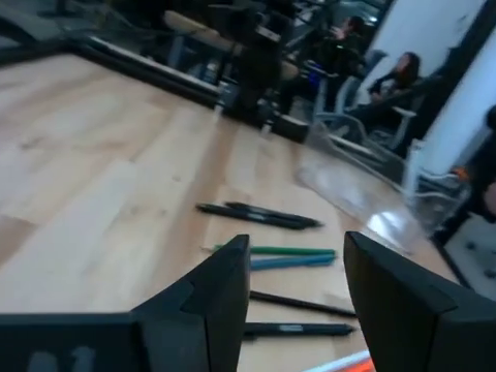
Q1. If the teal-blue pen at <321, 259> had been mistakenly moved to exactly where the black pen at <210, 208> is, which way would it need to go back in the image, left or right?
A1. right

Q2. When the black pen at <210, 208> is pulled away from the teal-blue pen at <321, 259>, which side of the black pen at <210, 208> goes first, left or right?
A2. left

